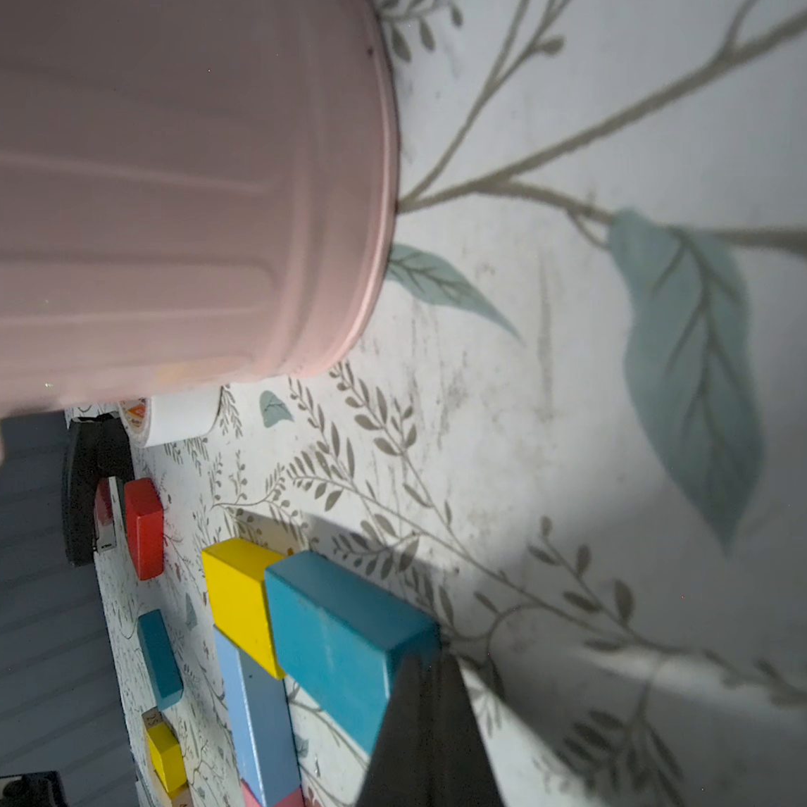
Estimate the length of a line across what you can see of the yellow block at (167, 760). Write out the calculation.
Actual size ≈ 5.7 cm
Edge pixels: (155, 725), (177, 790)
Apparent size = √((177 − 155)² + (790 − 725)²) = 69 px
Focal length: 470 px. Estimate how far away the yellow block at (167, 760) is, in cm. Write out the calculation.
Depth = focal length × actual size / apparent size = 470 × 5.7 / 69 = 38.8 cm
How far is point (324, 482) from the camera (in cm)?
13.4
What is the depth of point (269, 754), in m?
0.178
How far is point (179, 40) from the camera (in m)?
0.065
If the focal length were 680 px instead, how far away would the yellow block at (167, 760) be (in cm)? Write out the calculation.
Depth = focal length × actual size / apparent size = 680 × 5.7 / 69 = 56.2 cm
